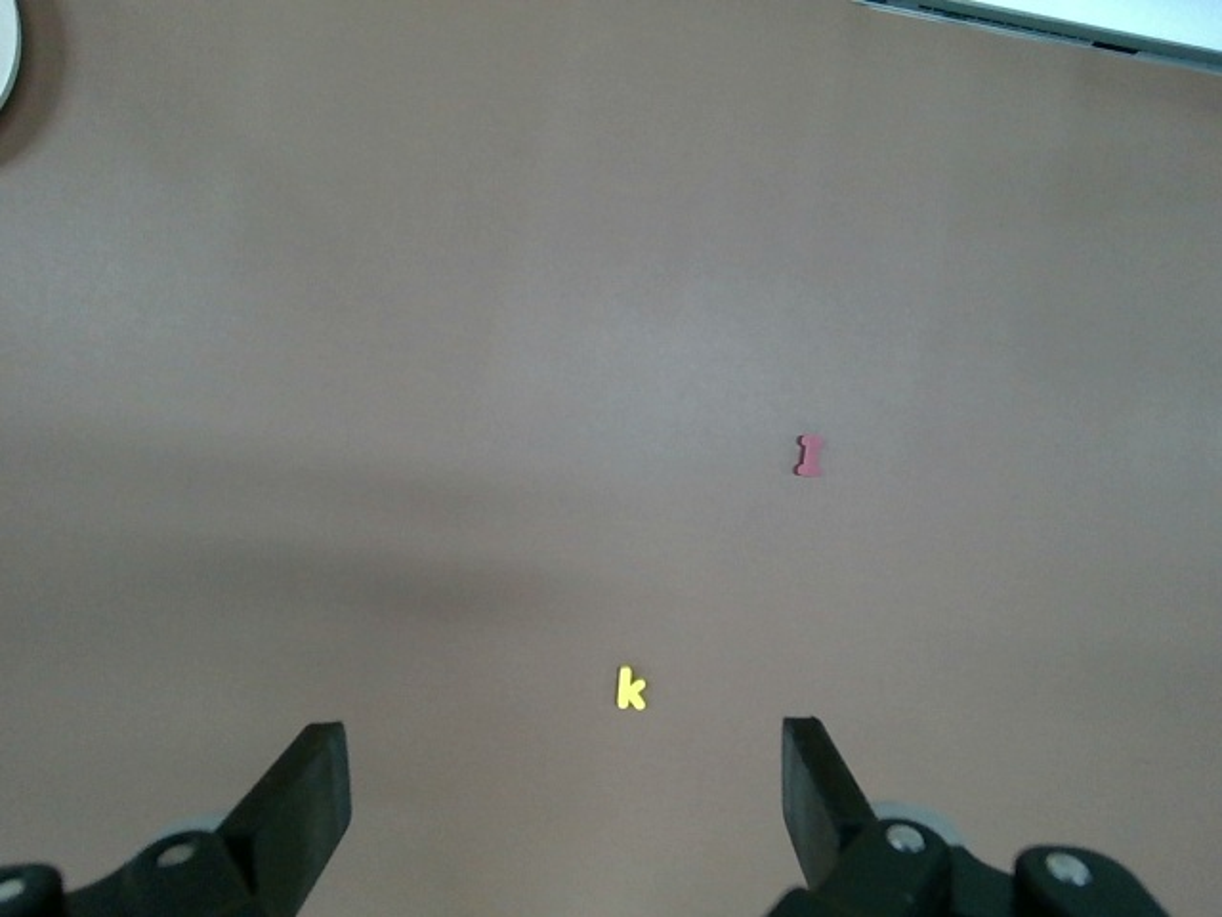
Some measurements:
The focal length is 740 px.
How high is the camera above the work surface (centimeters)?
56.9 centimeters
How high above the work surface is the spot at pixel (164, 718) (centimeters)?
0.0 centimeters
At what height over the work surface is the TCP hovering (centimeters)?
41.0 centimeters
